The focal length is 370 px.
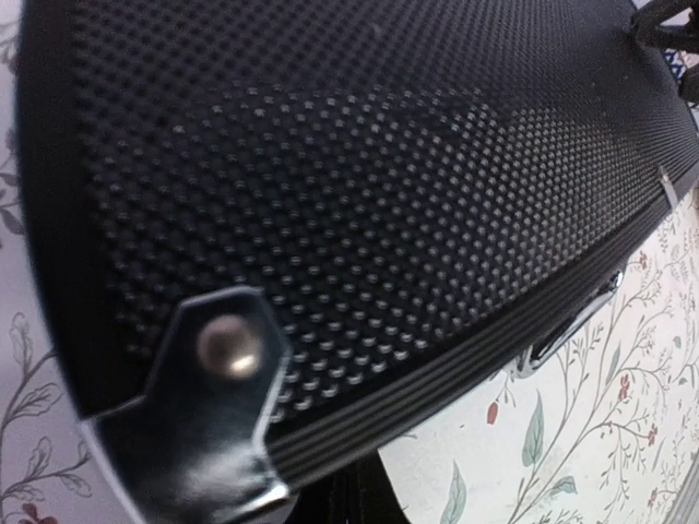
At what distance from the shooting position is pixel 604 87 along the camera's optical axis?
0.081m

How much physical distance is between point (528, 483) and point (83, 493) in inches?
6.21

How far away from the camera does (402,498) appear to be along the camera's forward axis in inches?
3.97

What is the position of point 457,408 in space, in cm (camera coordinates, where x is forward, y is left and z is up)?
(11.4, -3.7, -5.1)

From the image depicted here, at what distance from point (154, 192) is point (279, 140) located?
16mm

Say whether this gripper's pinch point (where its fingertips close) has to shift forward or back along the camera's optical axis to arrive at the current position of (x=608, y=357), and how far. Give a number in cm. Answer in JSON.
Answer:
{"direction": "forward", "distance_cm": 6.5}

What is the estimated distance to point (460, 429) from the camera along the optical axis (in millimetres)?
114

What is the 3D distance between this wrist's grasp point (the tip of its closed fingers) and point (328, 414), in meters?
0.065

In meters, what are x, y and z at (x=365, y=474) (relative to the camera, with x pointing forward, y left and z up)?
(0.069, -0.004, -0.045)

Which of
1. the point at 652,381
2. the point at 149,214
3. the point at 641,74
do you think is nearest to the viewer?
the point at 149,214

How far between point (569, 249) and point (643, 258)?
212 mm

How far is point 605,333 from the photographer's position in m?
0.160

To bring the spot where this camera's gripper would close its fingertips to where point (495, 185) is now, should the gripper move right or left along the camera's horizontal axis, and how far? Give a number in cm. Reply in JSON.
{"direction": "right", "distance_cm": 2.3}

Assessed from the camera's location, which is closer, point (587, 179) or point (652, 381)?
point (587, 179)

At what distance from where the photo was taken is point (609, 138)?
0.074 m

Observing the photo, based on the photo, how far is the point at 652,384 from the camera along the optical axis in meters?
0.181

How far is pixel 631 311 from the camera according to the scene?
0.177 m

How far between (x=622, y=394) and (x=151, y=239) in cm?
23.1

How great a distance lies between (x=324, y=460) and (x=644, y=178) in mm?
105

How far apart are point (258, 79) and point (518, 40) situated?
0.059 metres

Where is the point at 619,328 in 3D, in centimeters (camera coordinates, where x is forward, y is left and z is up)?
(16.7, -15.3, -4.0)

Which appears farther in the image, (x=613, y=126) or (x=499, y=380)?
(x=499, y=380)

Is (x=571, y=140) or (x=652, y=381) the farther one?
(x=652, y=381)

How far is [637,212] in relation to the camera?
0.073m

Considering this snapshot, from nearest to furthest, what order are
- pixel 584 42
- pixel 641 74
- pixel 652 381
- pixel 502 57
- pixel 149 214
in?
pixel 149 214 → pixel 502 57 → pixel 584 42 → pixel 641 74 → pixel 652 381

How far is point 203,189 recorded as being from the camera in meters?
0.040

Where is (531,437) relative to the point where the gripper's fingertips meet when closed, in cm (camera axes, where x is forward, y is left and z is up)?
(3.3, -7.5, -2.2)
